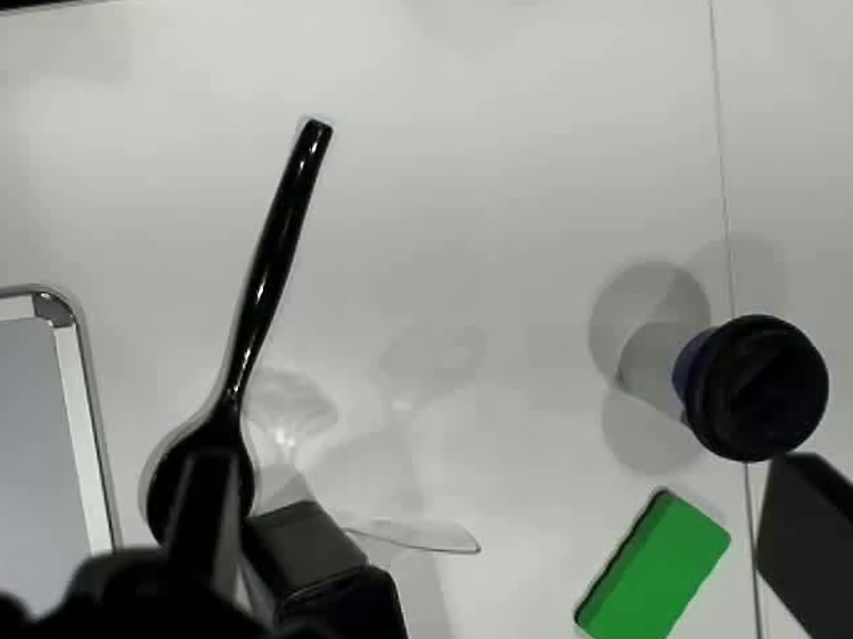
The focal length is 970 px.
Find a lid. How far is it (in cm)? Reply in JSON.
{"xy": [754, 391], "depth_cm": 50.3}
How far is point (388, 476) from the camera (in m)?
0.58
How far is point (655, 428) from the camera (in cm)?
61.5
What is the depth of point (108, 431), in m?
0.53
